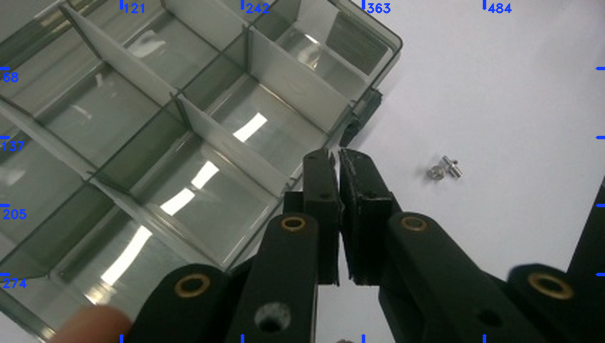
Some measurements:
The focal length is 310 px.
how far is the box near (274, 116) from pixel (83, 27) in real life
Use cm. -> 10.0
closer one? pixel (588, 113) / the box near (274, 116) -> box near (274, 116)
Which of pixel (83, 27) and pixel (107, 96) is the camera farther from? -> pixel (107, 96)
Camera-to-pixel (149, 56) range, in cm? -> 17.9
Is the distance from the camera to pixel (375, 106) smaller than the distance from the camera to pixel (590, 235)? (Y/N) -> Y.
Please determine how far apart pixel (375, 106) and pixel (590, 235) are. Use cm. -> 18.2
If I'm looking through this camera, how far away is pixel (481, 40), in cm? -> 23.1
